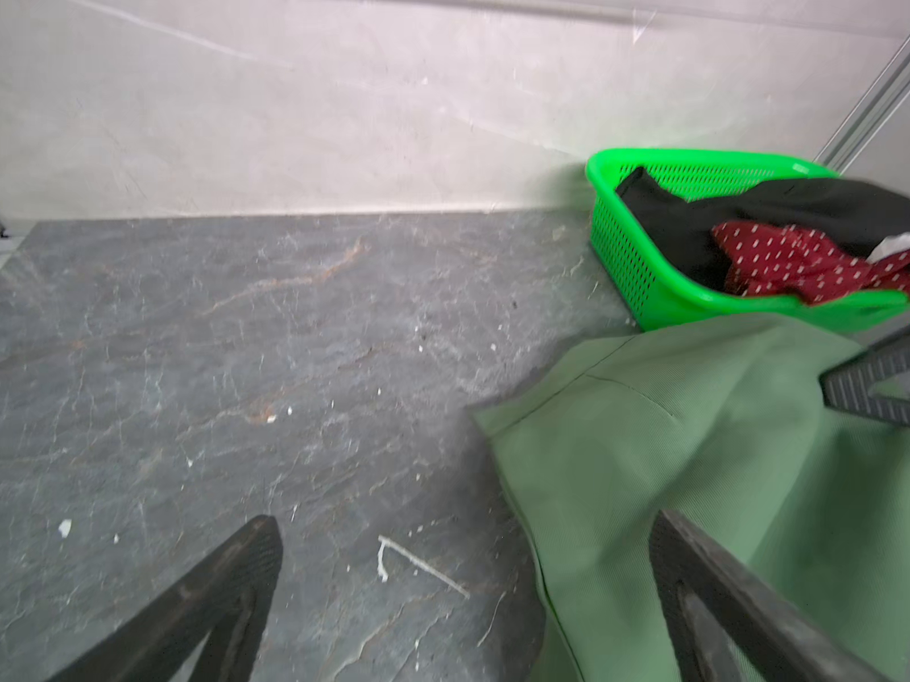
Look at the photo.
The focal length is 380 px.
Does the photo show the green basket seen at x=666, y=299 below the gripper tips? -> no
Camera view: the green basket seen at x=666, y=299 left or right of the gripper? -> right
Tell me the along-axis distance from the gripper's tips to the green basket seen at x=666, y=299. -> 27.0 centimeters
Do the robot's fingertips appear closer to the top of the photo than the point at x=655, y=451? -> no
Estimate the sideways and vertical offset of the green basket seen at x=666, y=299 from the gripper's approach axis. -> right by 18.9 centimeters and down by 5.5 centimeters
